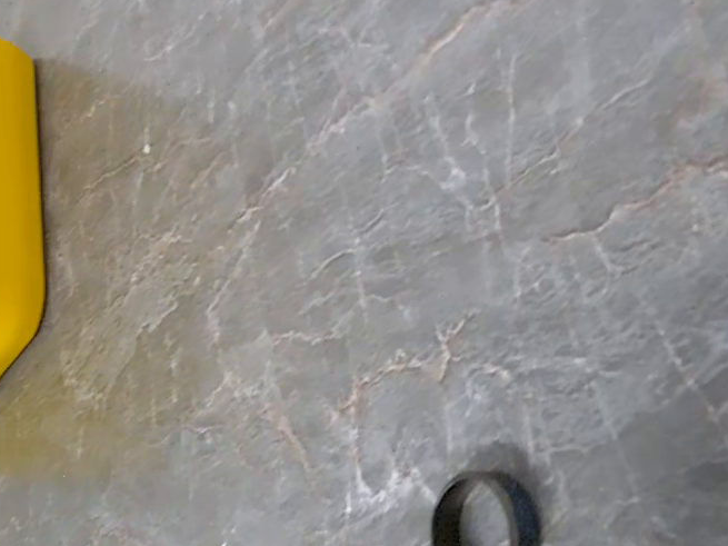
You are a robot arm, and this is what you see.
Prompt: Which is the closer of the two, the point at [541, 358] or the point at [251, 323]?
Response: The point at [541, 358], it seems.

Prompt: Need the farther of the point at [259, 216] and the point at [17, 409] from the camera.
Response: I think the point at [17, 409].

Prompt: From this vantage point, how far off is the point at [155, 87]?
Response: The depth is 312 mm.

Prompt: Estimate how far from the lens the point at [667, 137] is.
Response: Depth: 133 mm.

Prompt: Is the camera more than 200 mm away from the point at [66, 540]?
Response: yes

